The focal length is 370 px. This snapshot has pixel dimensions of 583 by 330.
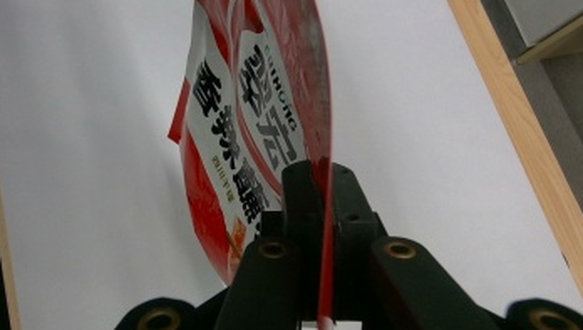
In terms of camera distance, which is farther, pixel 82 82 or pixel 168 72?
pixel 168 72

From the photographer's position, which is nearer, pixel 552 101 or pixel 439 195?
pixel 439 195

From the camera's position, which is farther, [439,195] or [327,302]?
[439,195]

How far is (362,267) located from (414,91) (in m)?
0.366

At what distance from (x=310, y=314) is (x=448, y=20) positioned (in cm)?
47.8

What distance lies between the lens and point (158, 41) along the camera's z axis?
12.93 inches

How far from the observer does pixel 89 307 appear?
0.249 metres

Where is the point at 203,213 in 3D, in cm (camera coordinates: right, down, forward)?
(-5.1, 2.8, 20.7)

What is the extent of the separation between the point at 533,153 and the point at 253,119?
0.455 metres

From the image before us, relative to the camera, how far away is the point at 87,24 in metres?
0.312

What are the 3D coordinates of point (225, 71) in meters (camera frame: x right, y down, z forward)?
(-0.029, -0.041, 0.159)

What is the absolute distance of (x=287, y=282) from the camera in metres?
0.063

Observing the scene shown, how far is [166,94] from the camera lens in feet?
1.035

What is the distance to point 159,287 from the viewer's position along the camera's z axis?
26.7 centimetres

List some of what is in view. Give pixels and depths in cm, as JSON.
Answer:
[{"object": "thin packet", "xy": [263, 92], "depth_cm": 12.2}]

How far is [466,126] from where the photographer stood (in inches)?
16.28

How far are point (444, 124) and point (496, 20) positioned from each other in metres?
1.330

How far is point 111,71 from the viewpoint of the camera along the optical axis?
0.306 meters
